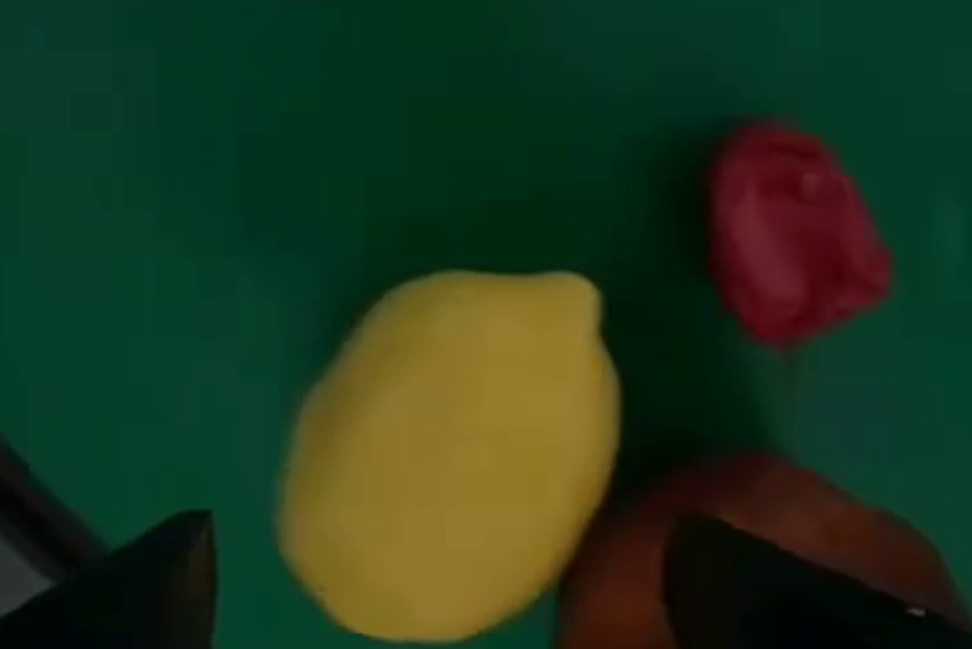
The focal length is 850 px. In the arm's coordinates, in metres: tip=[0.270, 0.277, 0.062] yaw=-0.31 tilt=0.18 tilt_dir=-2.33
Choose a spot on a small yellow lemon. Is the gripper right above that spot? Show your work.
Small yellow lemon: pixel (454, 488)
Spot straight below the gripper: (451, 463)
Gap right in the image ~ 0.001 m
Gap up in the image ~ -0.004 m
Image right, in the arm's axes = (cos(yaw), sin(yaw)) = (cos(-0.31), sin(-0.31)) = (0.952, -0.305)
Image up, in the arm's axes = (-sin(yaw), cos(yaw)) = (0.305, 0.952)
Move = gap right * image right + gap up * image up = 0.001 * (0.952, -0.305) + (-0.004) * (0.305, 0.952) = (0.000, -0.004) m
Target = tip + move = (0.270, 0.277) + (0.000, -0.004) = (0.270, 0.273) m
Distance to move = sqrt(0.000**2 + (-0.004)**2) = 0.004 m
Lined up (within 0.02 m)? 0.004 < 0.02, so yes
